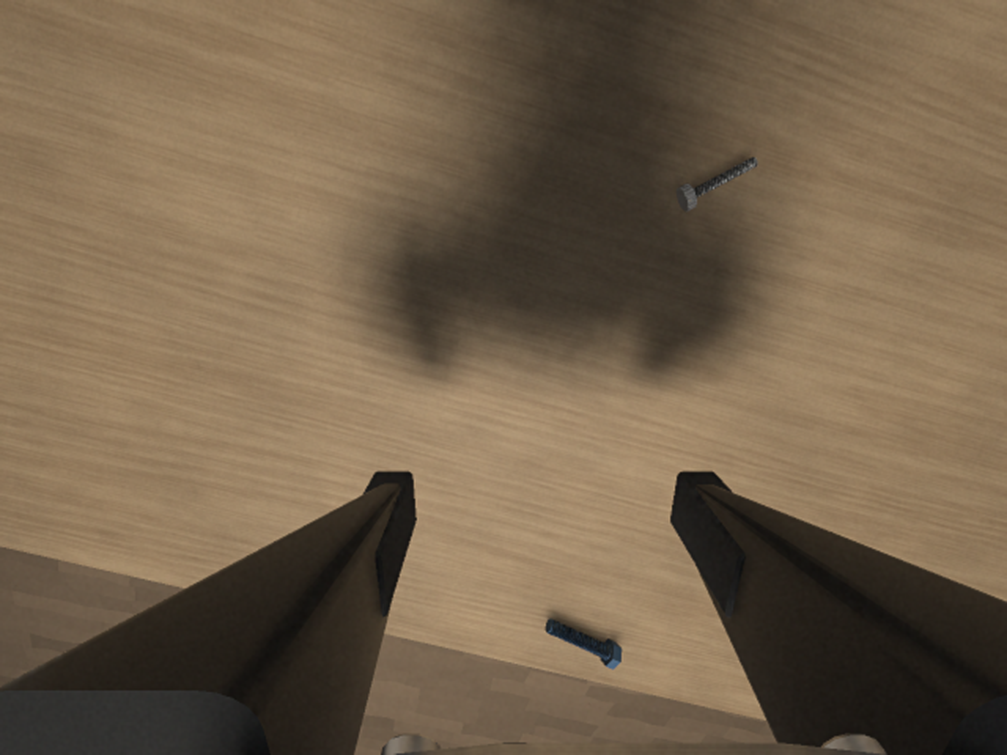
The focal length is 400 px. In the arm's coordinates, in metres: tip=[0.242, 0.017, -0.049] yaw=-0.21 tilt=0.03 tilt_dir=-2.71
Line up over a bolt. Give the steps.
Bolt: pixel (710, 184)
Spot straight below the gripper: (534, 411)
Offset right in the picture ≈ 0.048 m
Offset up in the picture ≈ 0.074 m
Picture right, in the arm's axes = (cos(yaw), sin(yaw)) = (cos(-0.21), sin(-0.21)) = (0.978, -0.208)
Picture up, in the arm's axes = (-sin(yaw), cos(yaw)) = (0.208, 0.978)
Move = offset right × picture right + offset up × picture up = 0.048 × (0.978, -0.208) + 0.074 × (0.208, 0.978) = (0.062, 0.062) m
Goal = tip + move = (0.242, 0.017) + (0.062, 0.062) = (0.304, 0.079) m
Distance to move = √(0.062² + 0.062²) = 0.088 m
Lined up already (within 0.02 m)? 0.088 ≥ 0.02, so no
